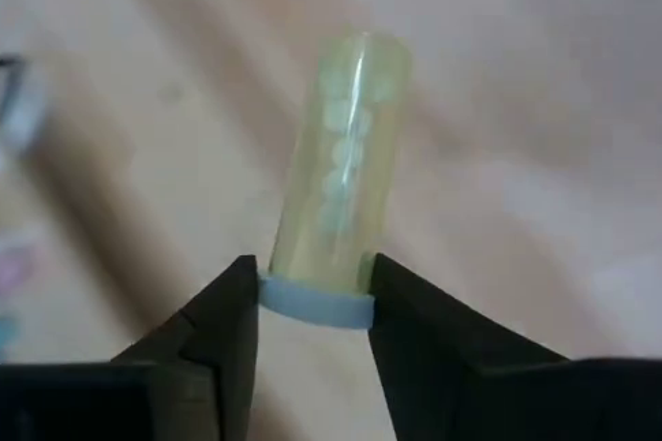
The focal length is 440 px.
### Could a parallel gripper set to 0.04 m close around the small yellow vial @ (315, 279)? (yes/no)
Yes.

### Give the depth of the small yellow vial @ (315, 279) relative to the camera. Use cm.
About 9.3 cm.

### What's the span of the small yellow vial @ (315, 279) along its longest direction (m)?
About 0.064 m.

